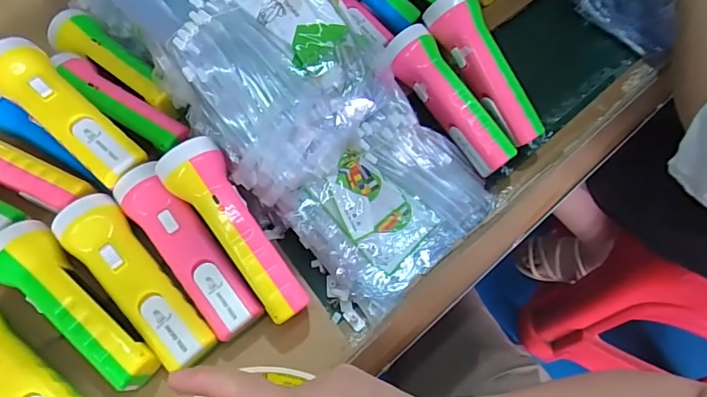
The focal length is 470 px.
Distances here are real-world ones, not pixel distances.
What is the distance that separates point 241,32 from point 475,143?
0.23m

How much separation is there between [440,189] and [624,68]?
295 mm

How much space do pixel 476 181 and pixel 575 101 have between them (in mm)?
162

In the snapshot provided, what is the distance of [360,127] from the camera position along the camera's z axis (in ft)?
1.35

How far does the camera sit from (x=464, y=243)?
401 millimetres

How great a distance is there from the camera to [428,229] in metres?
0.42

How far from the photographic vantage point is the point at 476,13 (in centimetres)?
45.2

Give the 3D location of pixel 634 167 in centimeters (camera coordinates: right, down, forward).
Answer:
(34.5, -3.8, 57.1)

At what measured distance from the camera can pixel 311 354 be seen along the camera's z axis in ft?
1.27

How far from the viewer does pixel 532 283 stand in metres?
1.23

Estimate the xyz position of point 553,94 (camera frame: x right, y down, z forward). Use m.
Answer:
(0.226, -0.117, 0.527)

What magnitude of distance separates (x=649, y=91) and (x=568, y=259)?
0.62m

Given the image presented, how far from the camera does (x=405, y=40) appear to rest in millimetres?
456

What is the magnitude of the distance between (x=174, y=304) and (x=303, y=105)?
189 millimetres

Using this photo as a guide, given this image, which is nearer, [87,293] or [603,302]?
[87,293]

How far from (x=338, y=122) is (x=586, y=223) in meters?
0.70

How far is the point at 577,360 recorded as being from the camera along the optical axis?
1099mm

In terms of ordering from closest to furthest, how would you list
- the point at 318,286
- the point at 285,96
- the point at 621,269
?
the point at 285,96, the point at 318,286, the point at 621,269

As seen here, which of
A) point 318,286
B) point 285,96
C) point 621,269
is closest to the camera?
point 285,96

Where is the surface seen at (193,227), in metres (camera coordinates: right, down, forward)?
(-0.133, 0.024, 0.389)

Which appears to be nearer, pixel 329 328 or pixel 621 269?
pixel 329 328

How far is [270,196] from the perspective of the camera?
1.244 feet
